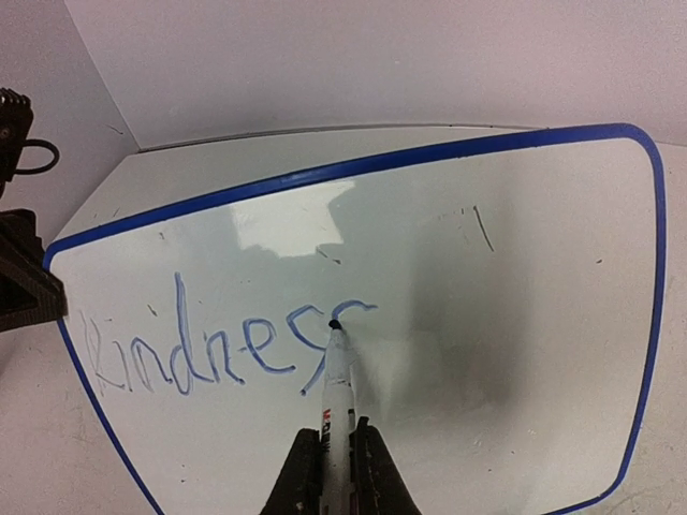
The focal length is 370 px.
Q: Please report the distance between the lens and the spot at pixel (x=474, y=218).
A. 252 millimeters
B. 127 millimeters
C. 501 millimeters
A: B.
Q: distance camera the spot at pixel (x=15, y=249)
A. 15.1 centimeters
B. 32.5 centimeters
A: A.
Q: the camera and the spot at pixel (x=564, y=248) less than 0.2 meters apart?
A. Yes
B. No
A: A.
